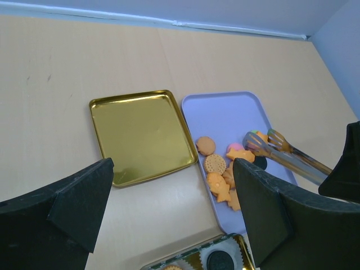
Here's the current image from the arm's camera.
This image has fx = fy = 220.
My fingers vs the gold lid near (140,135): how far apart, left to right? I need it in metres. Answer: left by 0.073 metres
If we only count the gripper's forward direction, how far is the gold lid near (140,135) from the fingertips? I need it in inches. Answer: 7.5 inches
